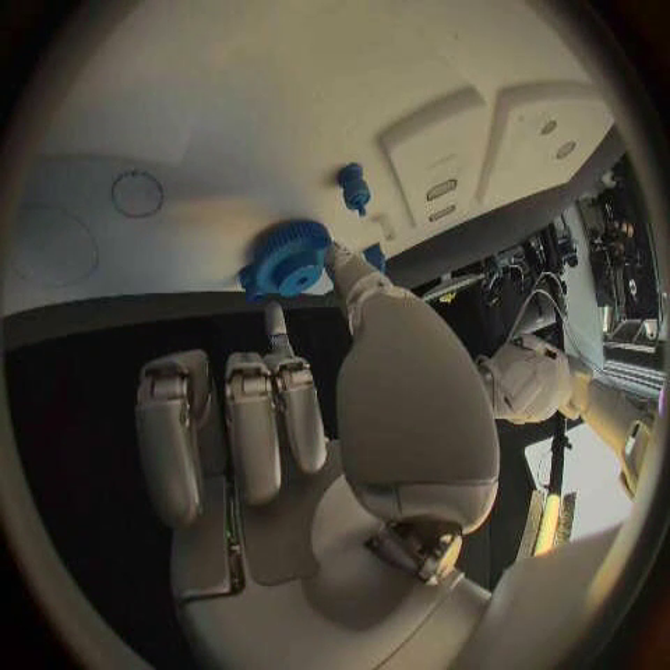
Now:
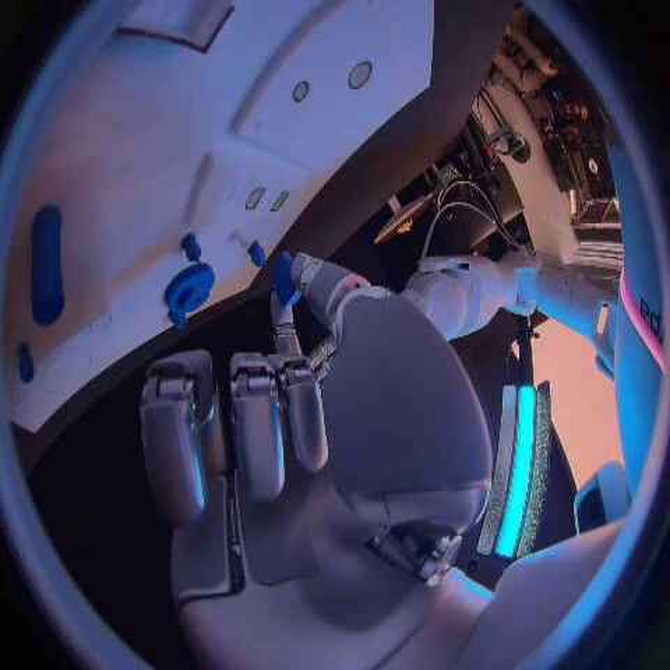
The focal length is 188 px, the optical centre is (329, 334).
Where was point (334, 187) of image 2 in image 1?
[458, 233]
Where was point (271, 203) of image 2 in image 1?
[432, 212]
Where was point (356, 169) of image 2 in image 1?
[481, 226]
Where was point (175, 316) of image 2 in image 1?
[249, 285]
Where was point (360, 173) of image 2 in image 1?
[478, 232]
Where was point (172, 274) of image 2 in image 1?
[289, 216]
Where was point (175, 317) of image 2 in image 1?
[249, 287]
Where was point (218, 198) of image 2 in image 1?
[429, 157]
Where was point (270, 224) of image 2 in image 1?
[403, 236]
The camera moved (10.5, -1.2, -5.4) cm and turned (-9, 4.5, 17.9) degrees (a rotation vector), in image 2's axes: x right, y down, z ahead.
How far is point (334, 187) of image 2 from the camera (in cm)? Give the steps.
Same point in image 1: (458, 233)
Lens distortion: too large to triangulate
Depth ≈ 24.9 cm
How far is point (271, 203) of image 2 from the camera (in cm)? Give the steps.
Same point in image 1: (432, 212)
Lens distortion: too large to triangulate
Depth ≈ 17.5 cm
